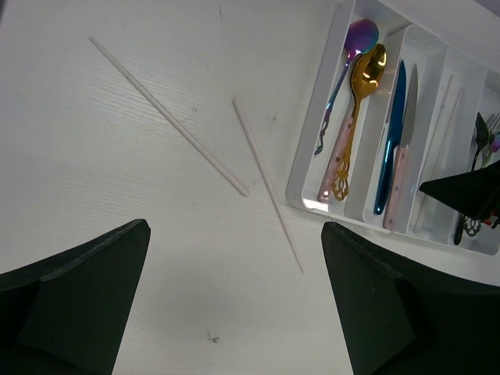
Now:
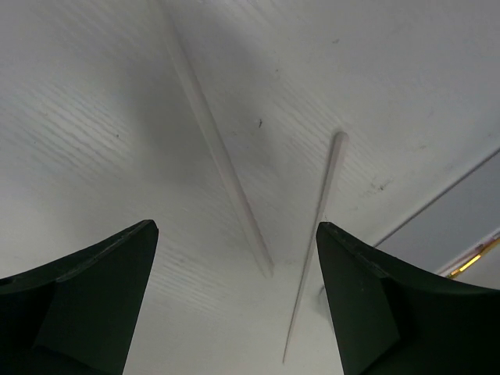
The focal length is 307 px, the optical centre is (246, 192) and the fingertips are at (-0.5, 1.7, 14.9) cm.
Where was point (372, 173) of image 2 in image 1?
[263, 112]
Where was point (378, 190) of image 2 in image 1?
[273, 120]
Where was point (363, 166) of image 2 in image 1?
[257, 111]
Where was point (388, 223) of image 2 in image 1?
[293, 136]
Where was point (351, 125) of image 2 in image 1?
[237, 95]
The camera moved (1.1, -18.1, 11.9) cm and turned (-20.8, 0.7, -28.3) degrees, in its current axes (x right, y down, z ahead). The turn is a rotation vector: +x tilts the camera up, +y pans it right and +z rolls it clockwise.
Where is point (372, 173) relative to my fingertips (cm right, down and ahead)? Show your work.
Match in image 1: (263, 112)
Lens distortion: small
With the camera's turn undone = (263, 112) rotated by (20.8, -0.7, 28.3) degrees = (334, 1)
Parallax in y = 1 - 173 = -172 px
Pixels from centre = 1 - 192 = -191 px
Depth = (focal length * move down - pixels from centre * move ahead) / parallax = (307 * (-18.1) - (-191) * 11.9) / (-172) = (-5556.7 - (-2272.9)) / (-172) = -3283.8 / (-172) = 19.1 cm
Right of the camera = (x - centre x) * depth / focal length = (372 - 246) * 19.1 / 307 = 7.8 cm
Down from the camera = (y - centre y) * depth / focal length = (173 - 192) * 19.1 / 307 = -1.2 cm
From the fingertips = (right, down, depth) - fingertips = (7.8, -1.2, 19.1) - (-0.5, 1.7, 14.9) = (8.3, -2.9, 4.2) cm
Between the fingers? no
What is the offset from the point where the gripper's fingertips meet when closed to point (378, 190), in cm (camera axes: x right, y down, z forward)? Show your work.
Match in image 1: (273, 120)
Lens distortion: small
With the camera's turn undone = (273, 120) rotated by (20.8, -0.7, 28.3) degrees = (339, 16)
Parallax in y = 16 - 190 = -174 px
Pixels from centre = 16 - 192 = -176 px
Depth = (focal length * move down - pixels from centre * move ahead) / parallax = (307 * (-18.1) - (-176) * 11.9) / (-174) = (-5556.7 - (-2094.4)) / (-174) = -3462.3 / (-174) = 19.9 cm
Right of the camera = (x - centre x) * depth / focal length = (378 - 246) * 19.9 / 307 = 8.6 cm
Down from the camera = (y - centre y) * depth / focal length = (190 - 192) * 19.9 / 307 = -0.1 cm
From the fingertips = (right, down, depth) - fingertips = (8.6, -0.1, 19.9) - (-0.5, 1.7, 14.9) = (9.1, -1.8, 5.0) cm
Between the fingers? no
